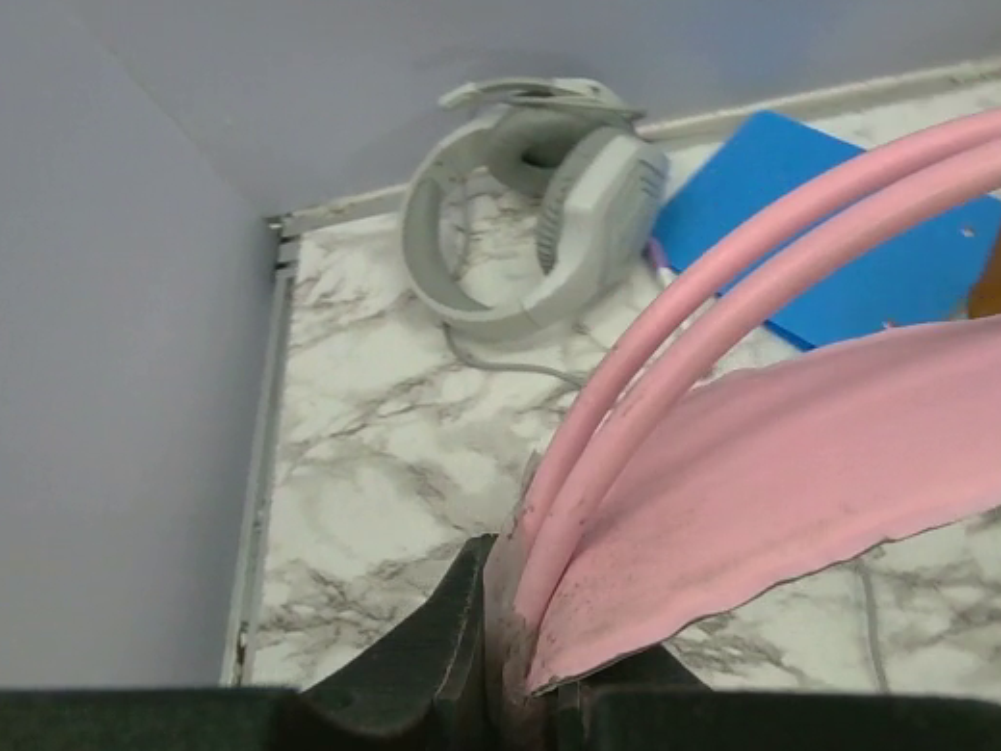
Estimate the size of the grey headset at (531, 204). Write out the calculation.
Real span ≈ 19.7 cm
Opposite edges: (482, 338), (577, 79)
Span in the image = √((577 − 482)² + (338 − 79)²) = 276 px
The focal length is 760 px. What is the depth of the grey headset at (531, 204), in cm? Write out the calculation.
Distance = focal length × real span ÷ span in the image = 760 × 19.7 ÷ 276 = 54.2 cm
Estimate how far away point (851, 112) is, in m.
0.594
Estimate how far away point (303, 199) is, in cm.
70.2
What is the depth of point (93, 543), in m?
0.480
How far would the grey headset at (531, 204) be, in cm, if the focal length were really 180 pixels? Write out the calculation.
Distance = focal length × real span ÷ span in the image = 180 × 19.7 ÷ 276 = 12.8 cm
